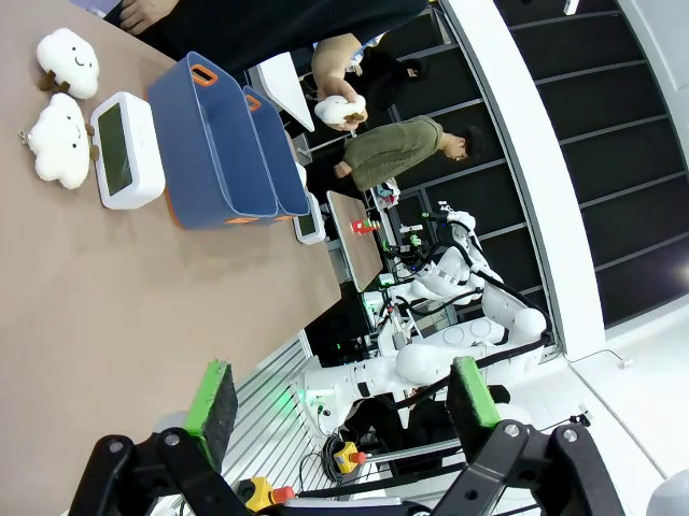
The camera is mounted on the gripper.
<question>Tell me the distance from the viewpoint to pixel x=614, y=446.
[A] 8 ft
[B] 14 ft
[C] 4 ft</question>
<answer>A</answer>
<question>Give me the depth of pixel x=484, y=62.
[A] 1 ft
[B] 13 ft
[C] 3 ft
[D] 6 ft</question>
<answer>B</answer>
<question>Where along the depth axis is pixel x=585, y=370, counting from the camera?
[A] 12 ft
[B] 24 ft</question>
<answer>A</answer>
